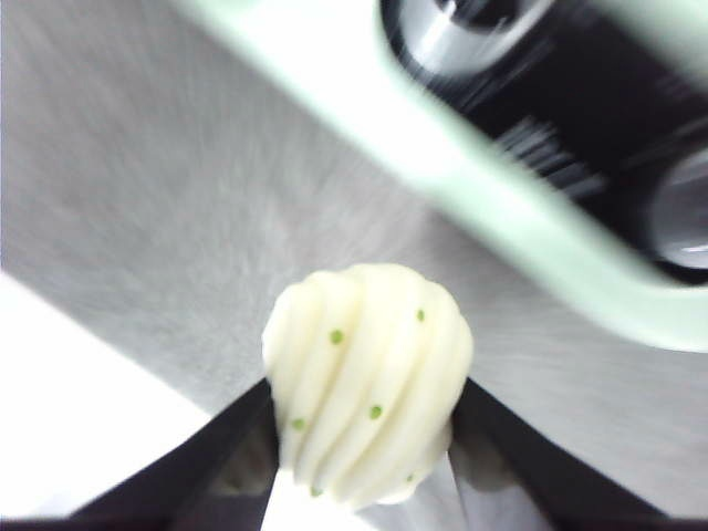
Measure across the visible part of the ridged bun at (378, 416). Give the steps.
Physical size ≈ 5.0 cm
Edges: (354, 266), (392, 503)
Size in the image = sqrt((392 - 354)^2 + (503 - 266)^2) = 240 px
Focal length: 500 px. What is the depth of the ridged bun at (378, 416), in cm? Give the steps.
Depth = focal length * physical size / size in the image = 500 * 5.0 / 240 = 10.4 cm
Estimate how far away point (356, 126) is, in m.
0.139
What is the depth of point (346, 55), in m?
0.133
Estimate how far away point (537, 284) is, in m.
0.197
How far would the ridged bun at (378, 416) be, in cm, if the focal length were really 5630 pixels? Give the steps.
Depth = focal length * physical size / size in the image = 5630 * 5.0 / 240 = 117.3 cm
